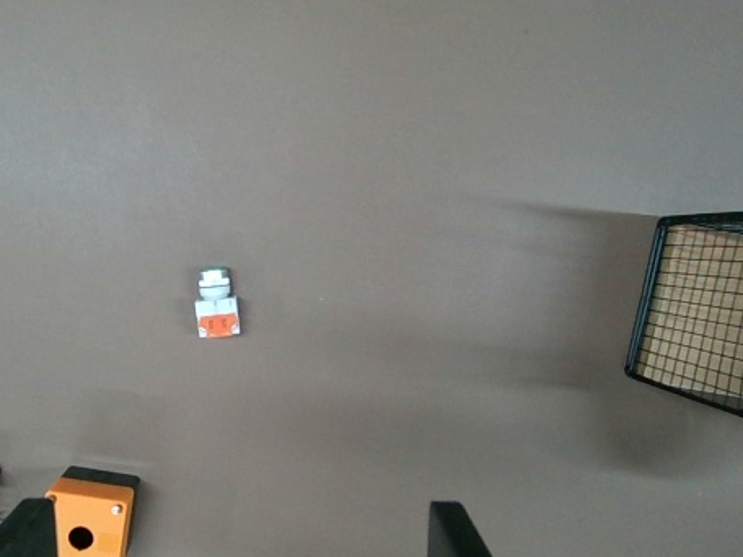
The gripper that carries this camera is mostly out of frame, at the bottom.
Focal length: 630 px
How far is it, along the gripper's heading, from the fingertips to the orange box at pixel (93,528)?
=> 37.4 centimeters
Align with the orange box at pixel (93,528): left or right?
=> Left
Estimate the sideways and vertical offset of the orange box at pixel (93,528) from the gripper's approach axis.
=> 15.6 centimeters left and 17.3 centimeters down
